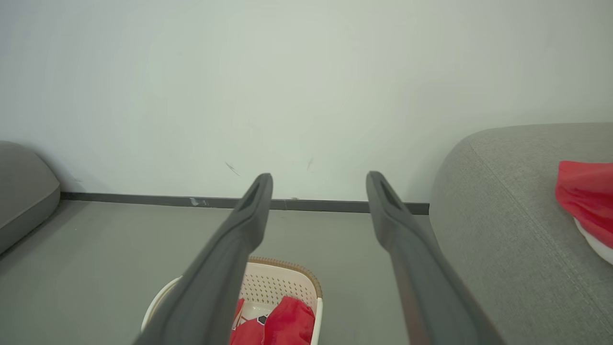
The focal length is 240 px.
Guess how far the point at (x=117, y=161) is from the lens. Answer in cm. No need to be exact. 81 centimeters
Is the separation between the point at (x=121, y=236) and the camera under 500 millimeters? No
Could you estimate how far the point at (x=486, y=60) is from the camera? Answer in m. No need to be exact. 0.44 meters
